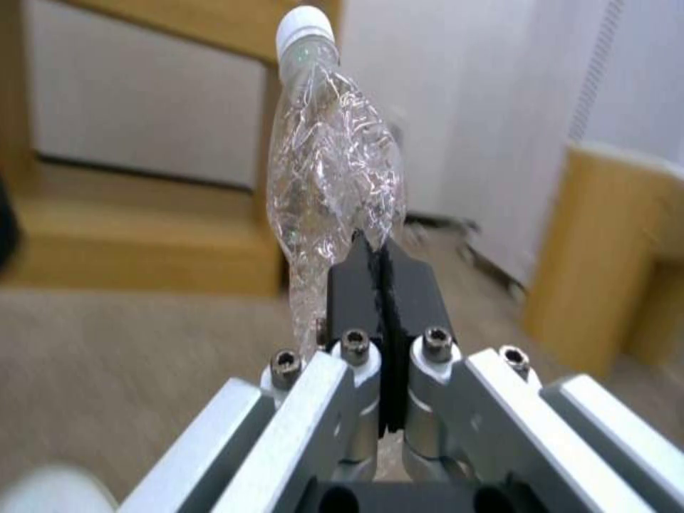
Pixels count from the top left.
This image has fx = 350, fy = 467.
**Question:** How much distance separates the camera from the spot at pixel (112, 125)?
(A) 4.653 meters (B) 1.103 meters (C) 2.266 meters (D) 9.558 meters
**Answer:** B

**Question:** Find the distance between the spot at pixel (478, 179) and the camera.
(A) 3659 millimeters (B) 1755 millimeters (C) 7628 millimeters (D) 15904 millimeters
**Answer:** B

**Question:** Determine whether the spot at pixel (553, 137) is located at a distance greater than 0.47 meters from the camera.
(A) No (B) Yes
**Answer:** B

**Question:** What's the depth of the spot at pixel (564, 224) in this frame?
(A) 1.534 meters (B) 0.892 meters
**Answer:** B

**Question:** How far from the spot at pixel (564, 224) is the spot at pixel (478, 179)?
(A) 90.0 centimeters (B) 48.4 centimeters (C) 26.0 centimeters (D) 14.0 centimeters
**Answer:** A

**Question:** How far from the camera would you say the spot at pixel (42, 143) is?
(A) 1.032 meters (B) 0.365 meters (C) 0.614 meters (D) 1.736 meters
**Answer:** A

